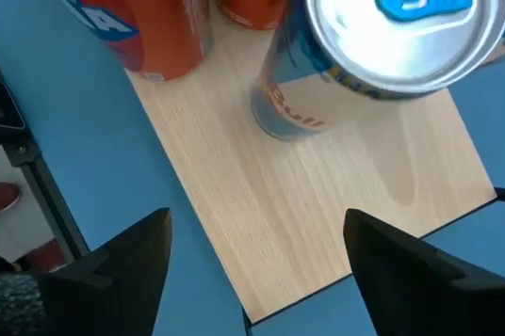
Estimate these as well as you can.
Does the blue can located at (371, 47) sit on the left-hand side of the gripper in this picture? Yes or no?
no

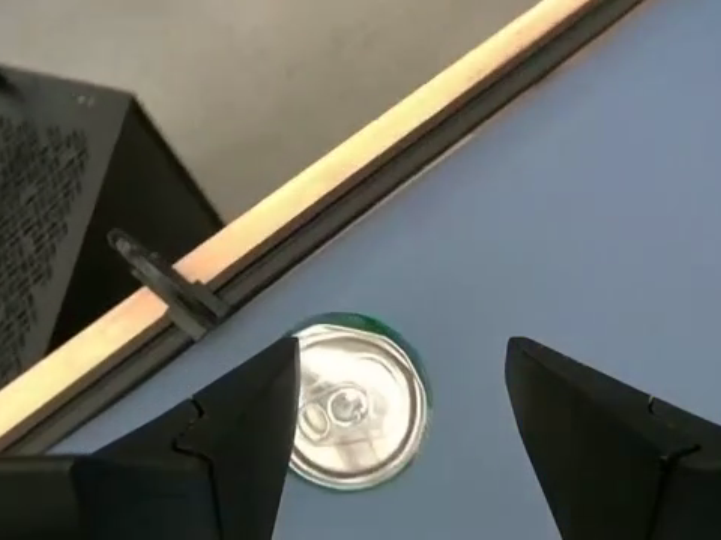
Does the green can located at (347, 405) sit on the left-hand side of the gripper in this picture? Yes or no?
yes

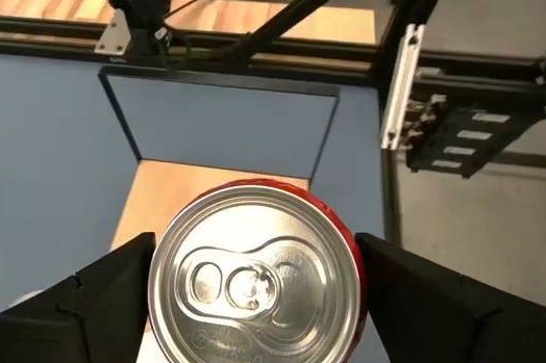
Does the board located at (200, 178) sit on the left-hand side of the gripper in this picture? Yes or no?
yes

